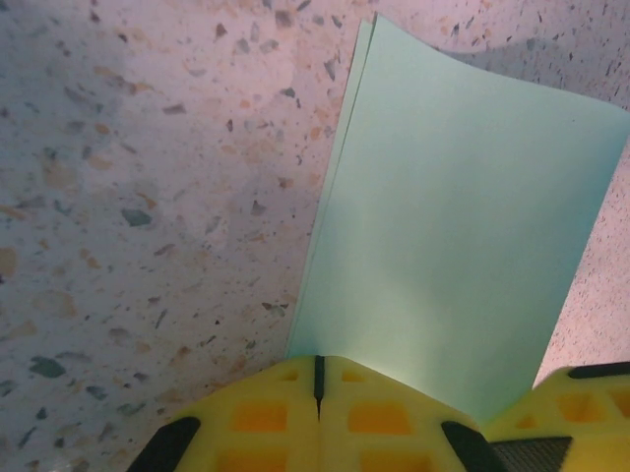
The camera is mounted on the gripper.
Query: Can you measure the folded paper at (463,226) to the spot at (515,115)? Give it in cm.
Result: about 3.6 centimetres
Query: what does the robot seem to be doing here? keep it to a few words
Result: handling or folding paper
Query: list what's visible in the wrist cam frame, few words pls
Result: folded green paper, speckled surface, yellow gripper fingers
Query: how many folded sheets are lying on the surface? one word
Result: one
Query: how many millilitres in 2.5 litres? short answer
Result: 2500 millilitres
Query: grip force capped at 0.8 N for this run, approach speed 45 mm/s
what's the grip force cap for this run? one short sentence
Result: The grip force is capped at 0.8 N.
